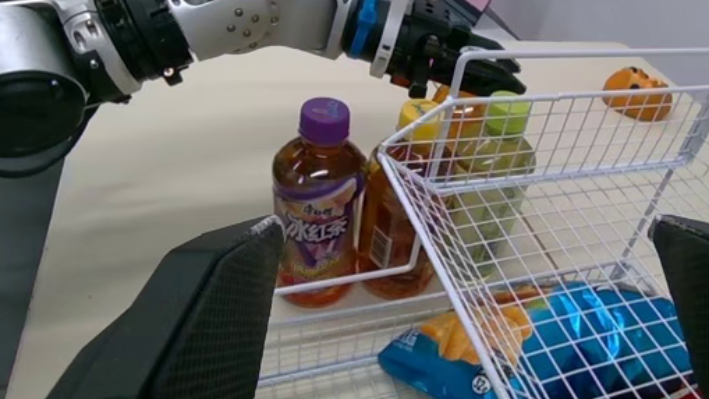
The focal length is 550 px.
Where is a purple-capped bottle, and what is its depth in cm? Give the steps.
Position in the image: (321, 166)
Opposite edges: (273, 192), (361, 192)
Apparent span = 361 − 273 = 88 px
Actual span ≈ 5.2 cm
Distance from the camera = focal length × actual span ÷ apparent span = 550 × 5.2 ÷ 88 = 32.5 cm
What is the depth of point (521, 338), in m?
0.272
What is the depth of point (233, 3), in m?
0.331
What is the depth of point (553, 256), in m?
0.459
